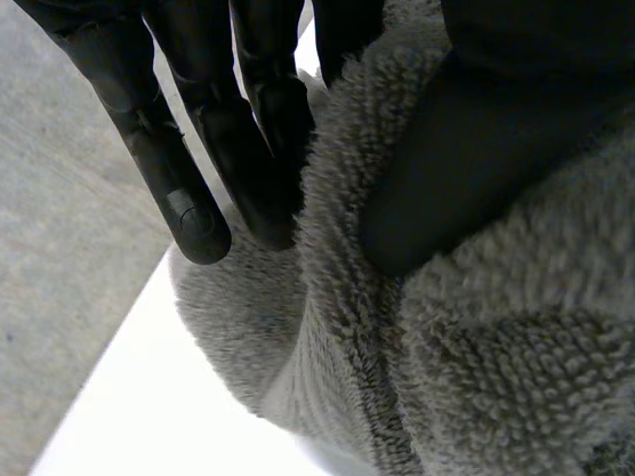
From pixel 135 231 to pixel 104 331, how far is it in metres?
0.138

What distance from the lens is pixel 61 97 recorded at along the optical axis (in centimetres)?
57.6

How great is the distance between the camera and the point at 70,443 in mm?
494

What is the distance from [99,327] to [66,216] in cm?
14.6

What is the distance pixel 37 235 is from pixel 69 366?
0.545ft

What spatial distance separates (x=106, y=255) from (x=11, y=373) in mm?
172

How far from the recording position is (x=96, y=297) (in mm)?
582

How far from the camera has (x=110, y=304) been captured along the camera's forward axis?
23.21 inches

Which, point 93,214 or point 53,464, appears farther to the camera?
point 93,214

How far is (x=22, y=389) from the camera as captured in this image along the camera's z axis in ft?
1.735

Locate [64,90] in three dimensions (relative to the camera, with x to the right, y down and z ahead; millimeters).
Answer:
(-320, -186, 580)

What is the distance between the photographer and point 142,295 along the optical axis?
602 mm

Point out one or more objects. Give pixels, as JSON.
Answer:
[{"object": "cloth", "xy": [513, 374]}]

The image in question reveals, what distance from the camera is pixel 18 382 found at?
52.8 centimetres

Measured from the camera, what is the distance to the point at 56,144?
1.869 feet

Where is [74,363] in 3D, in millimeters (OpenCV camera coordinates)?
(-303, 157, 562)

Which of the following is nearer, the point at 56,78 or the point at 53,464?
the point at 53,464
